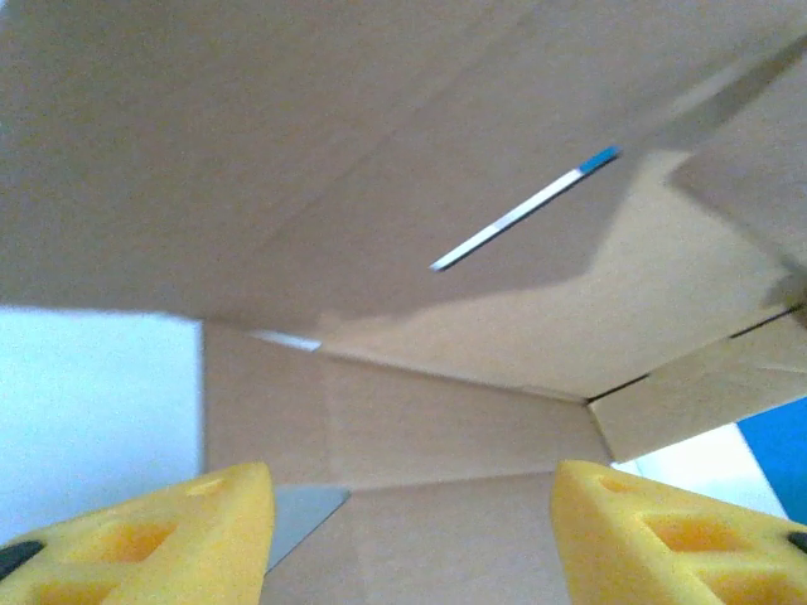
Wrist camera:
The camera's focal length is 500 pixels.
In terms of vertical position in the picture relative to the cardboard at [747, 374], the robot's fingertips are further down.
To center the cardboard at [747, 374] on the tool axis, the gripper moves 0.208 m to the right and 0.100 m down.
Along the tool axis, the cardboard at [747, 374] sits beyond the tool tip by 0.186 m.
